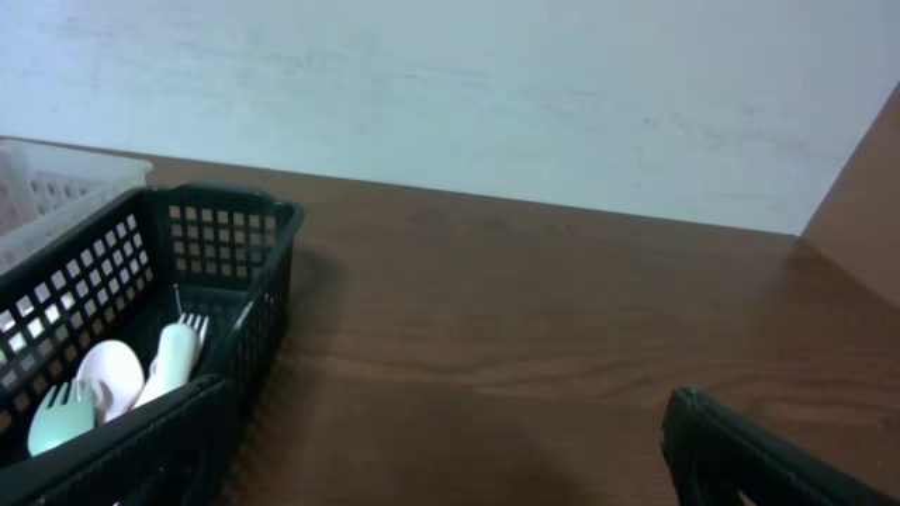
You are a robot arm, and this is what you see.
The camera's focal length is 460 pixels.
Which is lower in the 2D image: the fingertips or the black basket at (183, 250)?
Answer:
the fingertips
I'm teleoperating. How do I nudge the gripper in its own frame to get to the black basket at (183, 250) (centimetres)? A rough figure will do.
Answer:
left 21; down 8; forward 25
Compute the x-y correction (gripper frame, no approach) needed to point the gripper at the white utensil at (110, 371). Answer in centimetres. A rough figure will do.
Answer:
left 20; down 11
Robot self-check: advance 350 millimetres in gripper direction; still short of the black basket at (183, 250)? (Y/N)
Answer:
N
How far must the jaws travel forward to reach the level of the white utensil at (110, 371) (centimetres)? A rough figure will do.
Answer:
14
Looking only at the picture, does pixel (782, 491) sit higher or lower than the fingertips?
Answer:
lower
